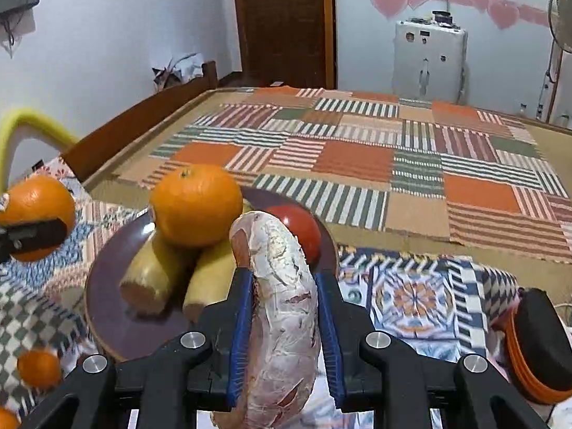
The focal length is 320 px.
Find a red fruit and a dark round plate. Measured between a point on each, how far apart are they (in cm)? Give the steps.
Red fruit: at (303, 225), depth: about 22.0 cm
Dark round plate: at (126, 336), depth: about 18.5 cm
Difference across the image: about 14.0 cm
Depth difference = 22.0 - 18.5 = 3.5 cm
Straight-line distance = sqrt(difference across the image^2 + depth difference^2) = sqrt(14.0^2 + 3.5^2) = 14.4 cm
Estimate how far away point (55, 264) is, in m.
0.27
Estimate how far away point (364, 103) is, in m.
1.09
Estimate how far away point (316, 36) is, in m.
2.39
